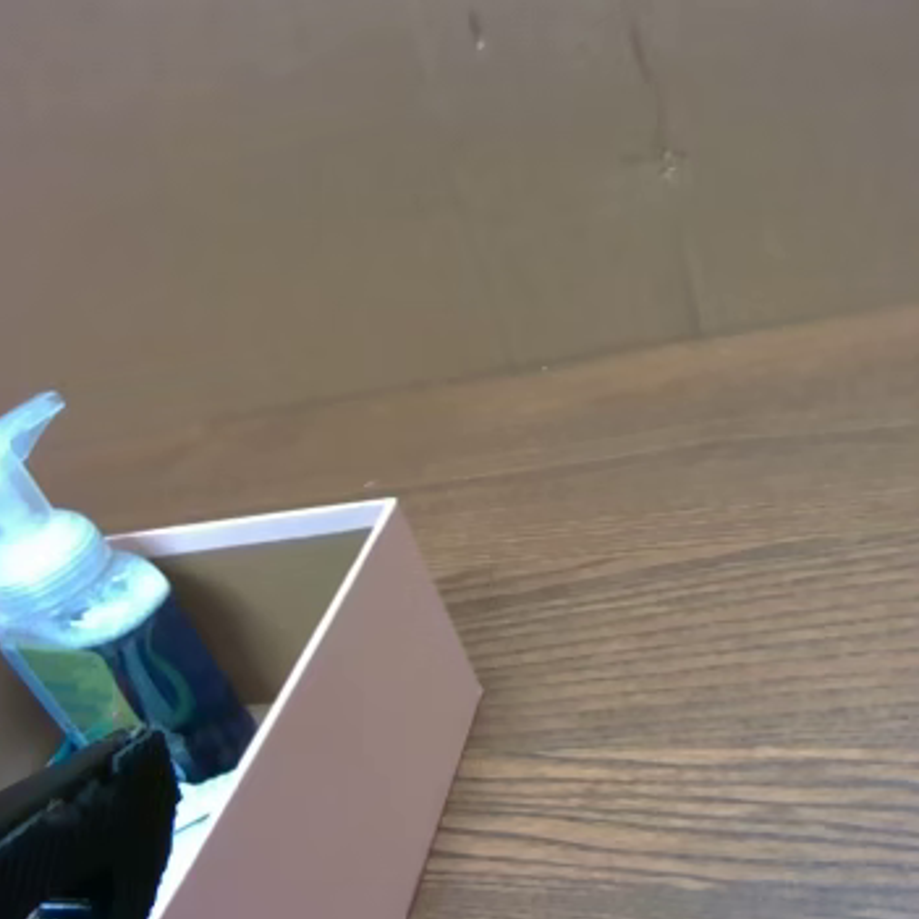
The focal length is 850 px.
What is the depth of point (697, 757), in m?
0.314
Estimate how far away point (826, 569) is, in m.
0.382
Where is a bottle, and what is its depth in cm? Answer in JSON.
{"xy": [87, 624], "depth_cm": 30.7}
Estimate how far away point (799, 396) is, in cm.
52.2
